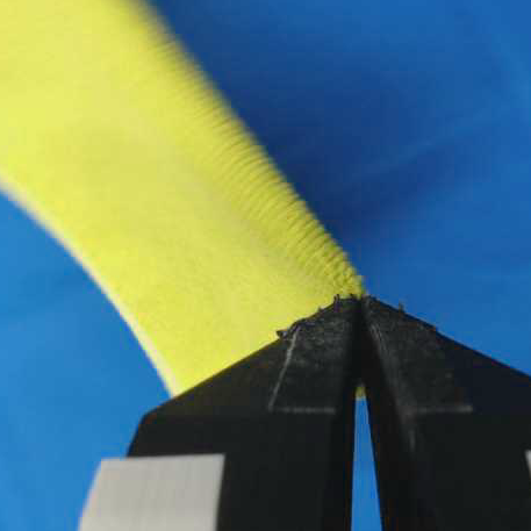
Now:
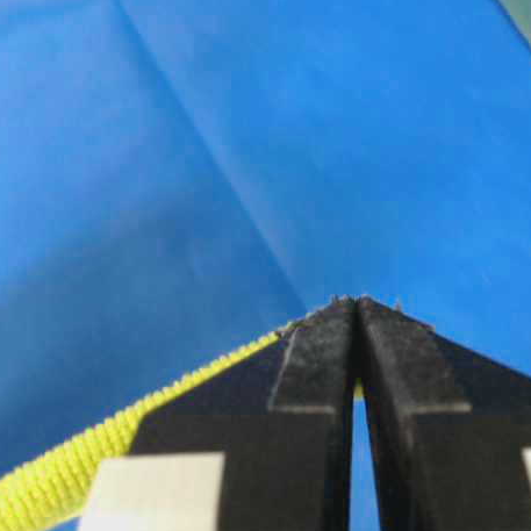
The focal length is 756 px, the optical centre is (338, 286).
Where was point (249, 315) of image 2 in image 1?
[438, 20]
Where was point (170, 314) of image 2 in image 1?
[359, 12]
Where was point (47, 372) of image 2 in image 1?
[238, 58]
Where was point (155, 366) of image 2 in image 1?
[342, 61]
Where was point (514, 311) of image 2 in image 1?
out of view
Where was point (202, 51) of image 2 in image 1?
out of view
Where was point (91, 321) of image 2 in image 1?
[281, 12]
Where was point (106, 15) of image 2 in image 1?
out of view
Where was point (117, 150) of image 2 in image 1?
out of view
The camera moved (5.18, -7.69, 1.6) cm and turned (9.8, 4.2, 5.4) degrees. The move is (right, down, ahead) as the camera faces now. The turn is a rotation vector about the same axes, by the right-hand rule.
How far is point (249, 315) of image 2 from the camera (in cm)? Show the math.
Match in image 1: (438, 20)
Lens distortion: small
With the camera's turn undone = (438, 20) rotated by (-9.8, -4.2, -5.4) degrees = (361, 154)
Disparity in y = 154 - 315 = -161 px
Pixels from centre = 154 - 286 = -132 px
Depth = (focal length · move down - pixels from centre · move ahead) / disparity = (756 · (-7.69) - (-132) · 1.6) / (-161) = (-5813.64 - (-211.2)) / (-161) = -5602.44 / (-161) = 34.8 cm
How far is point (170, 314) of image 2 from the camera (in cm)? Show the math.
Match in image 1: (359, 12)
Lens distortion: small
With the camera's turn undone = (359, 12) rotated by (-9.8, -4.2, -5.4) degrees = (285, 152)
Disparity in y = 152 - 314 = -162 px
Pixels from centre = 152 - 286 = -134 px
Depth = (focal length · move down - pixels from centre · move ahead) / disparity = (756 · (-7.69) - (-134) · 1.6) / (-162) = (-5813.64 - (-214.4)) / (-162) = -5599.24 / (-162) = 34.6 cm
